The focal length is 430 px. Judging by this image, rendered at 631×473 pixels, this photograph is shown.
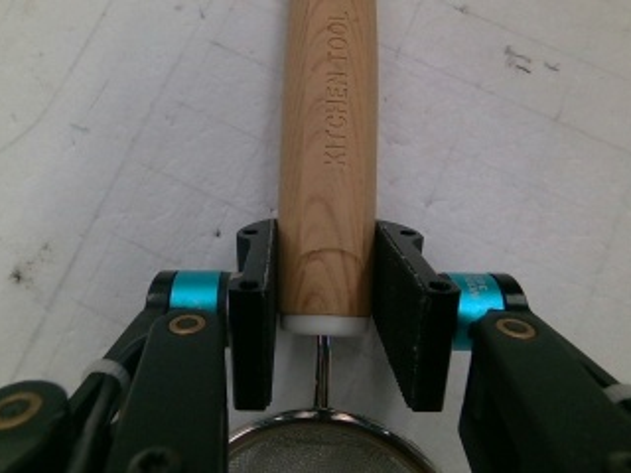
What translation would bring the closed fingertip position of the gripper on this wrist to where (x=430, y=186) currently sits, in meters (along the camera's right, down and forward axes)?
(0.029, -0.021, 0.003)

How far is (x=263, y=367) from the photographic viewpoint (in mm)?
70

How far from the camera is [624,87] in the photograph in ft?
0.411

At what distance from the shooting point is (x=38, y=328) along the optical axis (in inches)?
4.11

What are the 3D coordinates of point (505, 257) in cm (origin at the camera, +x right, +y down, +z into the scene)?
(5.0, 0.5, 11.6)

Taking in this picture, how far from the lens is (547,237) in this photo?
11.8cm

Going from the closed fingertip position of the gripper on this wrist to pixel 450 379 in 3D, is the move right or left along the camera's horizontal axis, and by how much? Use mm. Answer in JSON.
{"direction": "right", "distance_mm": 30}

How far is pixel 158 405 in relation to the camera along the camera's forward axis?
0.159ft

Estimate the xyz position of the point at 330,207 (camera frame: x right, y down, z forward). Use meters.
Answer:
(0.003, -0.006, 0.085)

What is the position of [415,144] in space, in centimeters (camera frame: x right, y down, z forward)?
(2.7, -2.5, 11.8)

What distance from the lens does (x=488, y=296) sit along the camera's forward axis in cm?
7.4

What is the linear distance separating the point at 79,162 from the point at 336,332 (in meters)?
0.082

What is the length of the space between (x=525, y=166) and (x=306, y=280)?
7.4 cm

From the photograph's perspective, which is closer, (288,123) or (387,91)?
(288,123)

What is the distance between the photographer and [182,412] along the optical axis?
4.8 centimetres

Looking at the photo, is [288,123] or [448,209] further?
[448,209]

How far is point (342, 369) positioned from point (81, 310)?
2.70 inches

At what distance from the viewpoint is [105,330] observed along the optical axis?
0.106 metres

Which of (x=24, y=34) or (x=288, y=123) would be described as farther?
(x=24, y=34)

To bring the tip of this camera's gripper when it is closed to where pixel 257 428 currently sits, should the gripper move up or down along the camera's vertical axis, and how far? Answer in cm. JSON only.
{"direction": "down", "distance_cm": 3.3}

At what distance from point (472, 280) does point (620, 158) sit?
0.255 feet

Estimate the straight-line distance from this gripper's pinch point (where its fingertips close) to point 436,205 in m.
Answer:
0.035

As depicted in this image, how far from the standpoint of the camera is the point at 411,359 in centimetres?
7.2

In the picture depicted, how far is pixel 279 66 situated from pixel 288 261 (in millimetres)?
62

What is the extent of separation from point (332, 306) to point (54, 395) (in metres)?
0.048
